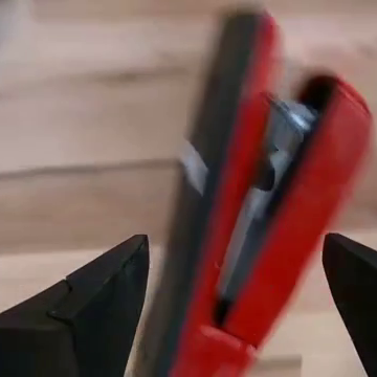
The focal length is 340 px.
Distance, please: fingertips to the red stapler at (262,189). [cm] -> 2.1 cm
